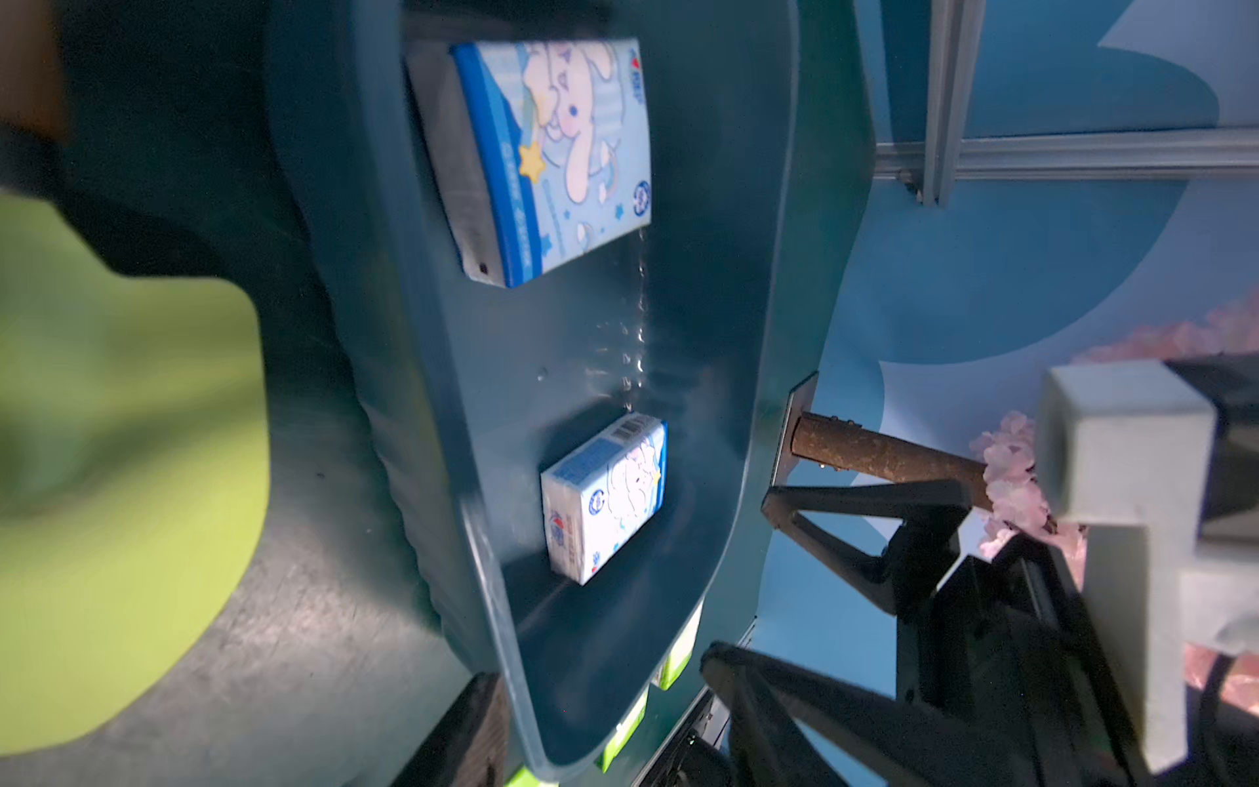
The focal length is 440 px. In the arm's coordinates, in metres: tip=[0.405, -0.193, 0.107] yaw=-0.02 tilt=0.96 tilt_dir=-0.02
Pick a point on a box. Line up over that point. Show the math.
Box: pixel (605, 484)
Going straight down, the gripper lands at: (384, 507)
Error right in the image ≈ 0.079 m
Error up in the image ≈ -0.024 m, ignoring height (the point only appears above the landing spot because of the viewpoint)
Image right, in the arm's axes = (cos(yaw), sin(yaw)) = (cos(-0.02), sin(-0.02)) = (1.000, -0.020)
Image up, in the arm's axes = (-sin(yaw), cos(yaw)) = (0.020, 1.000)
Move = error right * image right + error up * image up = 0.079 * (1.000, -0.020) + (-0.024) * (0.020, 1.000) = (0.079, -0.026) m
Target = tip + move = (0.405, -0.193) + (0.079, -0.026) = (0.484, -0.219) m
Distance to move = sqrt(0.079^2 + (-0.026)^2) = 0.083 m
Already lined up (within 0.02 m)? 0.083 >= 0.02, so no
